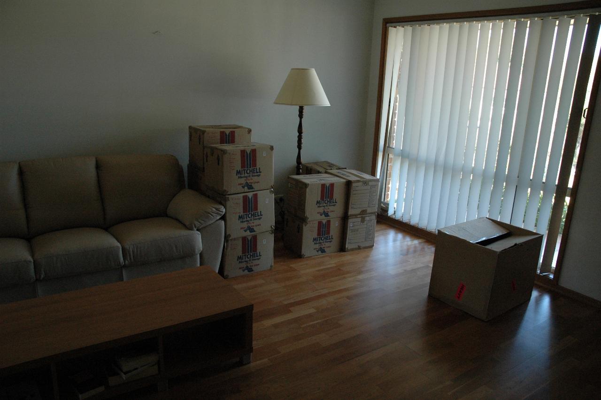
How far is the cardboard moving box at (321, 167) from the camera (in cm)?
423.0
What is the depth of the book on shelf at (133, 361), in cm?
198.9
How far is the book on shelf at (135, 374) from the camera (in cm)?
197.7
